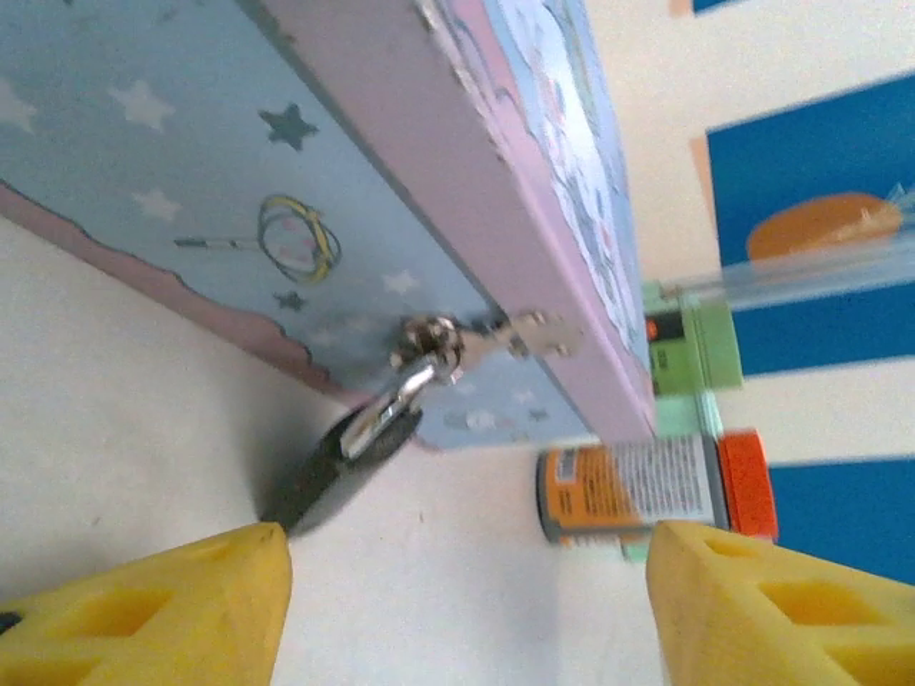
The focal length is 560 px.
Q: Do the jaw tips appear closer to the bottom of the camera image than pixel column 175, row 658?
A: No
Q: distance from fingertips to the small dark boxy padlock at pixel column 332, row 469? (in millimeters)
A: 32mm
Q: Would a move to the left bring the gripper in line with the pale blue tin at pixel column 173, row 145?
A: Yes
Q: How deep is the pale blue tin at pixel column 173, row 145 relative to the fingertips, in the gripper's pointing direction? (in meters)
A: 0.007m
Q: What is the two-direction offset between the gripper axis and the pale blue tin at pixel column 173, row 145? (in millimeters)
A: Left: 38mm, up: 63mm
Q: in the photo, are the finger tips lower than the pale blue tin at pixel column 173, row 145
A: Yes
